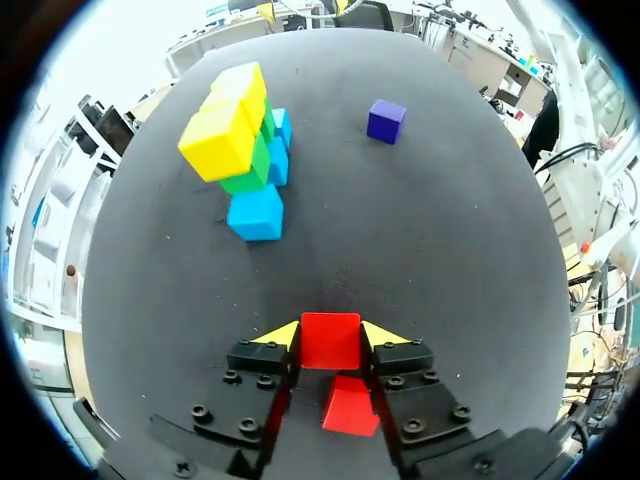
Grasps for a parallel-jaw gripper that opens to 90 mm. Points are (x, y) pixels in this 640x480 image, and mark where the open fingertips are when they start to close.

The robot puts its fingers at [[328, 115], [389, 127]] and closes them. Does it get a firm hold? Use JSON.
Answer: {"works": false, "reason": "finger_hits_object"}

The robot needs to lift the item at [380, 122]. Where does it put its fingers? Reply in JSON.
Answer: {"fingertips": [[360, 119], [409, 136]]}

